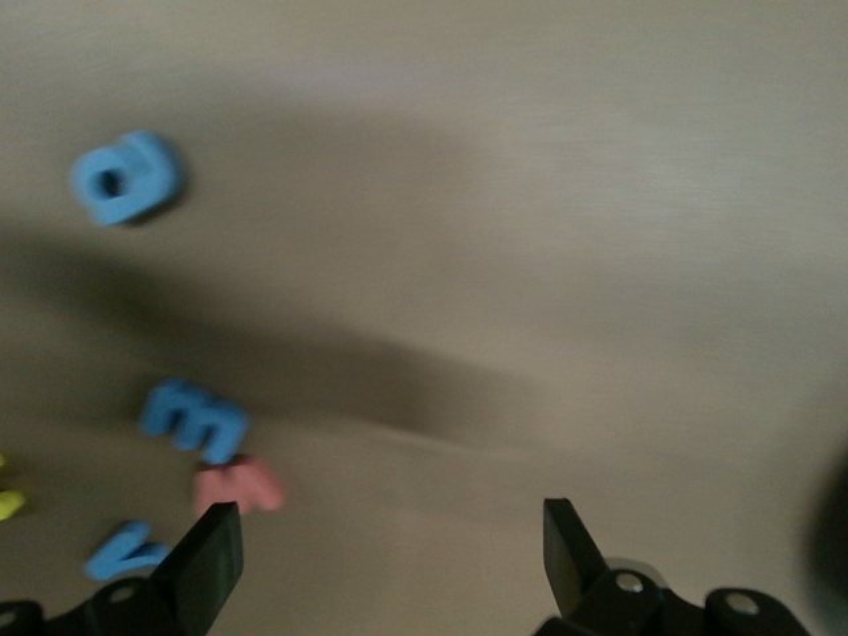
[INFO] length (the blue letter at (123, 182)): 4 centimetres
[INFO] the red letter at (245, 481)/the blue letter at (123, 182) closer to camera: the blue letter
